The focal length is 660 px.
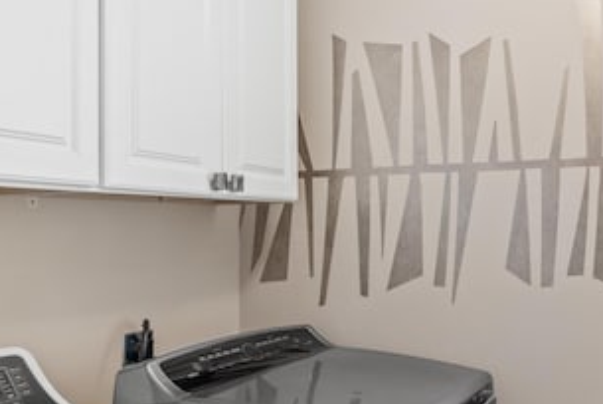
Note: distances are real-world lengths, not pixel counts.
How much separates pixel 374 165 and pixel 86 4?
3.34ft

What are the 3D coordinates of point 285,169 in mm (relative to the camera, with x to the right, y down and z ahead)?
(-43, -98, 2070)

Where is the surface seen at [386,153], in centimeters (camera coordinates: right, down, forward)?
(28, -15, 212)

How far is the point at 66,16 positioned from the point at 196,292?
1080 millimetres

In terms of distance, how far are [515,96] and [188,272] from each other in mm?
1165

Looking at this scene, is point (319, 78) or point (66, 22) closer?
point (66, 22)

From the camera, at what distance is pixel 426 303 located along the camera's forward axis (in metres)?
2.02

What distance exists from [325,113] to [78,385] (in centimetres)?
113

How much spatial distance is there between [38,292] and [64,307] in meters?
0.09

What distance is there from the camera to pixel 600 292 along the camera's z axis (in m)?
1.75

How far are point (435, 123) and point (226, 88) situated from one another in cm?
65

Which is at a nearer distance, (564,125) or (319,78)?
(564,125)

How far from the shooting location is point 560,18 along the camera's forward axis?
6.06 ft

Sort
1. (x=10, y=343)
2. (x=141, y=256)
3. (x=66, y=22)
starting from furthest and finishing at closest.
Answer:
(x=141, y=256)
(x=10, y=343)
(x=66, y=22)

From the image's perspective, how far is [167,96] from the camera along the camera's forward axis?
1612 millimetres

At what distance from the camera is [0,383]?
144 cm

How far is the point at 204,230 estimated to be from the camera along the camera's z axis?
229cm

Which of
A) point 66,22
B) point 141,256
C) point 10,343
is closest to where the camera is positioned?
point 66,22

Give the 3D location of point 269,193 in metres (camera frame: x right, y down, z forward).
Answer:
(-0.09, -0.02, 1.99)

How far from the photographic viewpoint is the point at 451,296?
77.7 inches

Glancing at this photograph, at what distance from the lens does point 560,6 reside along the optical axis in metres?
1.85

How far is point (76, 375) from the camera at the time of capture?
6.01 ft
